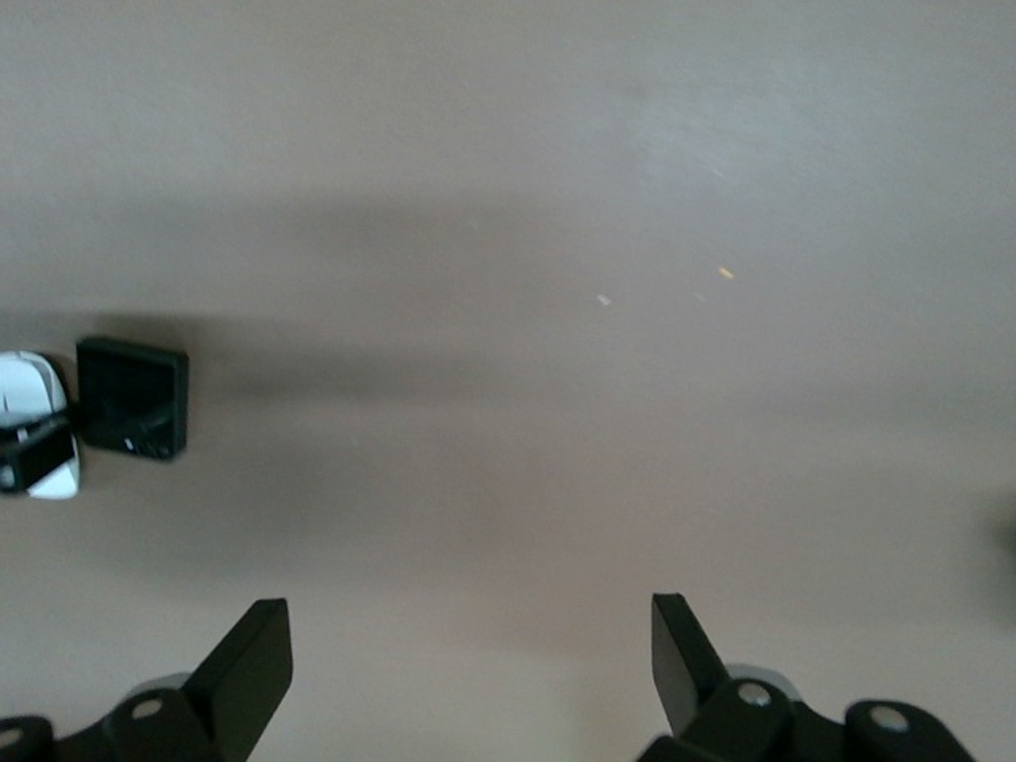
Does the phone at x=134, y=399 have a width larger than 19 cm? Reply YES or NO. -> NO.
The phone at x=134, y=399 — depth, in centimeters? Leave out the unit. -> 43.3
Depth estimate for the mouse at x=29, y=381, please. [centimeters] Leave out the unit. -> 42.6
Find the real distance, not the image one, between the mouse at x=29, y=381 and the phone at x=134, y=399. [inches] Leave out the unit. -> 2.8
